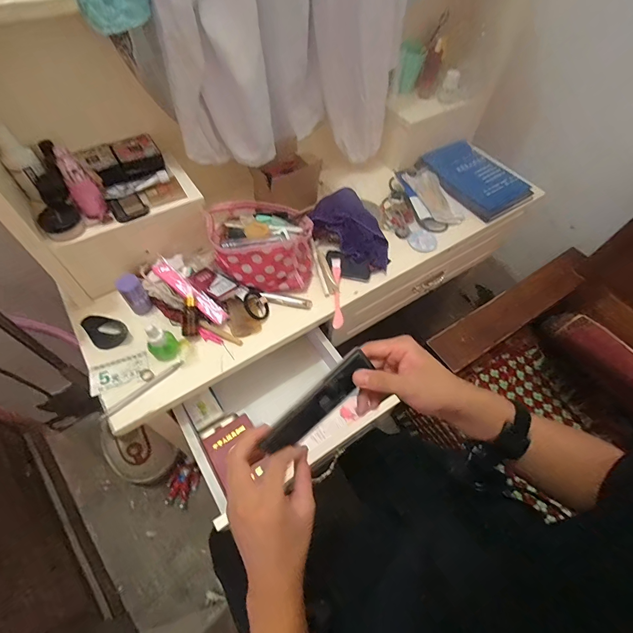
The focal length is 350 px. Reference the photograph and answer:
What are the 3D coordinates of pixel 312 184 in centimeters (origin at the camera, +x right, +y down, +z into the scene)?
(-0.9, -29.0, 76.1)

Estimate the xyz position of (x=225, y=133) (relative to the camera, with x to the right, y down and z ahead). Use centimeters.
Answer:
(-16.0, -32.3, 61.0)

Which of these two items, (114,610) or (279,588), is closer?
(279,588)

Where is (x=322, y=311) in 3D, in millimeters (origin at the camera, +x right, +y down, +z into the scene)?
(11, -9, 659)

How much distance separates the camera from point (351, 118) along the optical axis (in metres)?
0.752

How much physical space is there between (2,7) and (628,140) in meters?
1.126

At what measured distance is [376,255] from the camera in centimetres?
70.2

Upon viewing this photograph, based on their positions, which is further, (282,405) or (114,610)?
(114,610)

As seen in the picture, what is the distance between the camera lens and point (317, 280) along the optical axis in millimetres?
678

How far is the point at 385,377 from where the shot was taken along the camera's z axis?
1.210 feet

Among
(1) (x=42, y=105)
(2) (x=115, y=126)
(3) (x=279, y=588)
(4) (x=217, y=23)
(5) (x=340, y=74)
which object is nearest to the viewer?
(3) (x=279, y=588)

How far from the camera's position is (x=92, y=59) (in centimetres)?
52.8

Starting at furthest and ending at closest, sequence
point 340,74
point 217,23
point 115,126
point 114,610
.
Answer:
point 114,610 → point 340,74 → point 115,126 → point 217,23

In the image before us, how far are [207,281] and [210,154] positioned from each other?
0.767ft

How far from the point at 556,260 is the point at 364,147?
0.631 metres

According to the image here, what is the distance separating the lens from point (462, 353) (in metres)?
0.834

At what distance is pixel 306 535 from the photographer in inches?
13.03

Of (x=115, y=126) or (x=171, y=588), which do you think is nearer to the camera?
(x=115, y=126)

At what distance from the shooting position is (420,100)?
2.647ft

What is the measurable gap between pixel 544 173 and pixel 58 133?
119.2 centimetres

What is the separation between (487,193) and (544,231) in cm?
49.3

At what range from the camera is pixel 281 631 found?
0.290m

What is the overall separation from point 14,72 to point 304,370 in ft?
2.162
